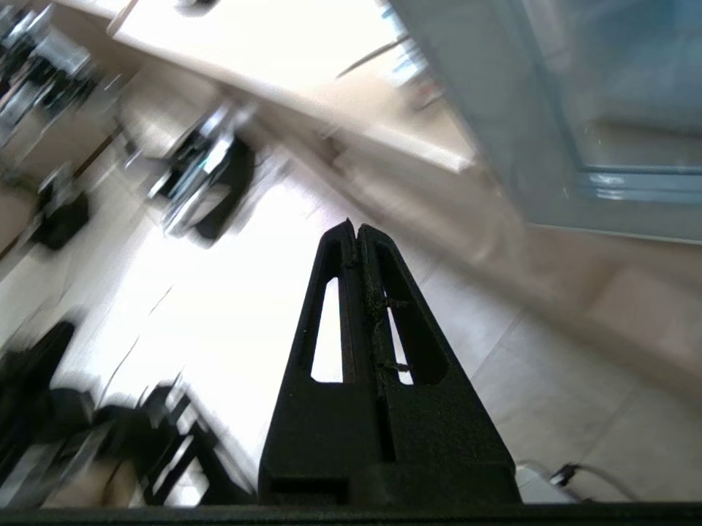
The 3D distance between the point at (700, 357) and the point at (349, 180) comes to 870 millimetres.
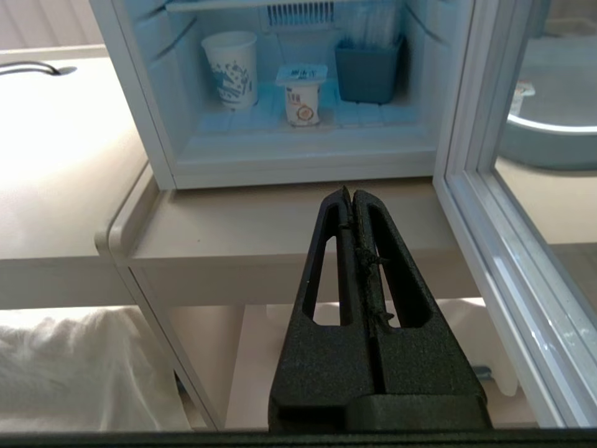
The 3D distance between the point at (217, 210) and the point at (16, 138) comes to 438 millimetres.
